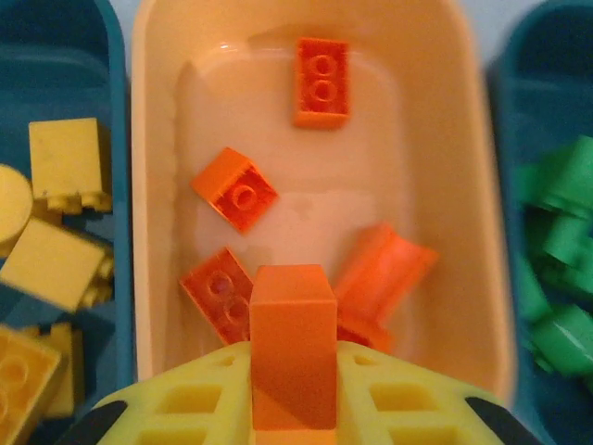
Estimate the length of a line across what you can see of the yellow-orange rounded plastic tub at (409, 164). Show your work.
Real span ≈ 16.6 cm
Edge pixels: (133, 200), (498, 200)
Span in the image = 498 - 133 = 365 px
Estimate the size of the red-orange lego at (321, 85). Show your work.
Real span ≈ 5.0 cm
Edge pixels: (321, 128), (323, 40)
Span in the image = √((323 - 321)² + (128 - 40)²) = 88 px
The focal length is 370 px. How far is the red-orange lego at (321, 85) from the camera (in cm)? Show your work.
Depth = focal length · real span / span in the image = 370 · 5.0 / 88 = 21.0 cm
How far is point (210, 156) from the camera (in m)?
0.216
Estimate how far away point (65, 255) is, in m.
0.172
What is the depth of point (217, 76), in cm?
22.1
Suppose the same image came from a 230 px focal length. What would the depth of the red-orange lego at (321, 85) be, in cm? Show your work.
Depth = focal length · real span / span in the image = 230 · 5.0 / 88 = 13.1 cm
